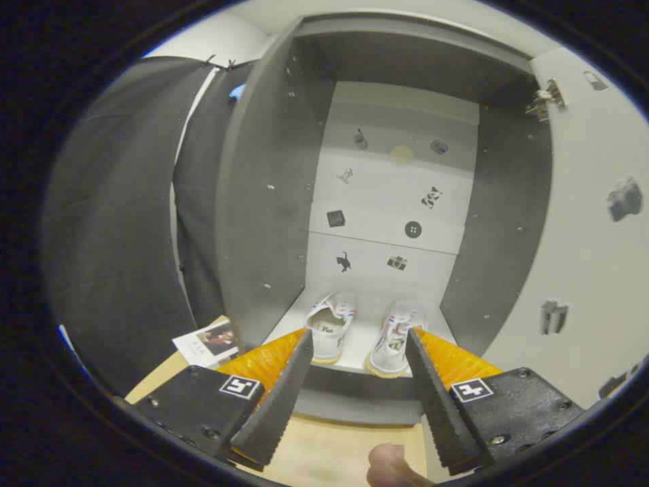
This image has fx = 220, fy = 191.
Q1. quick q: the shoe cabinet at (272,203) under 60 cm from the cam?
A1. yes

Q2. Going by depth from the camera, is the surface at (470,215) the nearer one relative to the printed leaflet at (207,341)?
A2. yes

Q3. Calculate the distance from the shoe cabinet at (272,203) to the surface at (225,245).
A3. 118 mm

